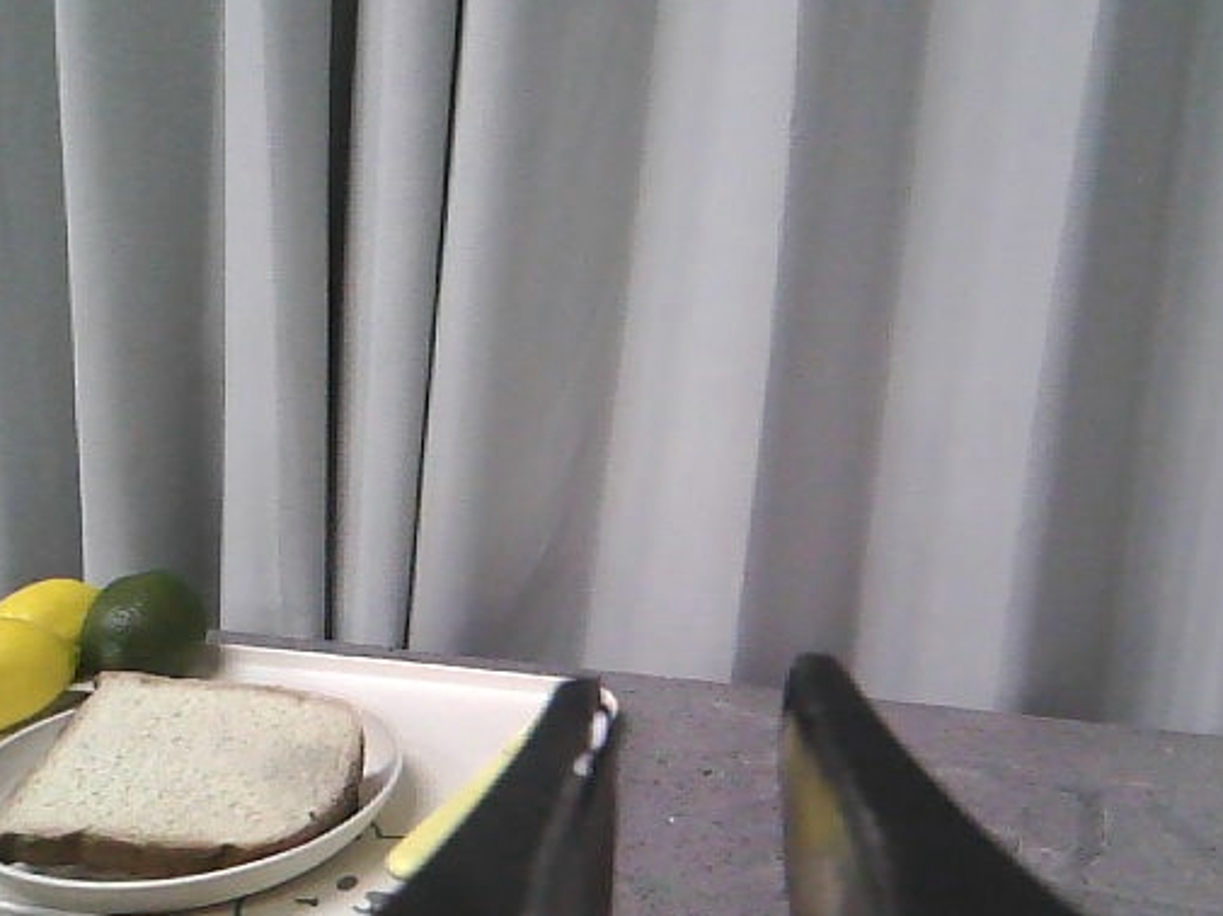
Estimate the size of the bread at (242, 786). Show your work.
Real span ≈ 13.8 cm
Endpoints: (37, 767), (357, 798)
Span in pixels = sqrt((357 - 37)^2 + (798 - 767)^2) = 321 px
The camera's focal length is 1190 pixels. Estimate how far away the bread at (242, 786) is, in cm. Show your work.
Depth = focal length * real span / span in pixels = 1190 * 13.8 / 321 = 51.2 cm
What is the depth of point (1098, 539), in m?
0.754
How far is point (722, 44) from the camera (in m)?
0.701
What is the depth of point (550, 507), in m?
0.813
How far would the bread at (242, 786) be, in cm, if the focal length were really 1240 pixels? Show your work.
Depth = focal length * real span / span in pixels = 1240 * 13.8 / 321 = 53.3 cm
